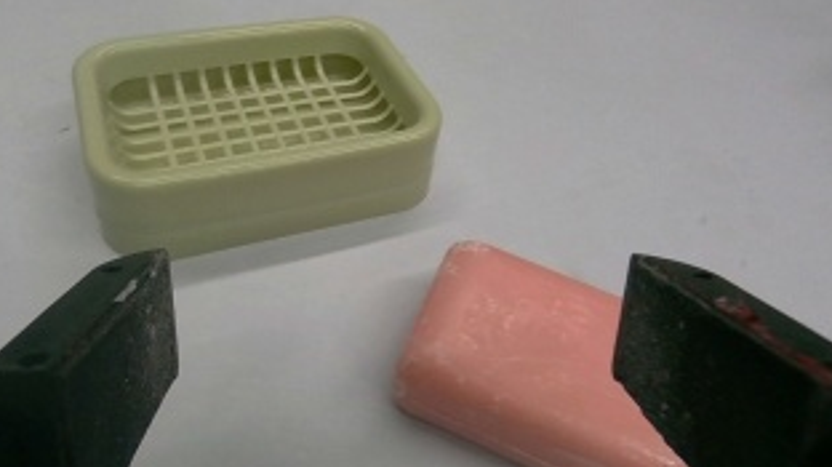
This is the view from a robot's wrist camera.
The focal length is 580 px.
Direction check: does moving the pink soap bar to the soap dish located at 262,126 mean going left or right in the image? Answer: Left.
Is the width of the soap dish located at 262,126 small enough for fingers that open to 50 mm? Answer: No.
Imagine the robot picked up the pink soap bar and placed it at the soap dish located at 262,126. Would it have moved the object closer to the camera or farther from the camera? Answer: Farther.
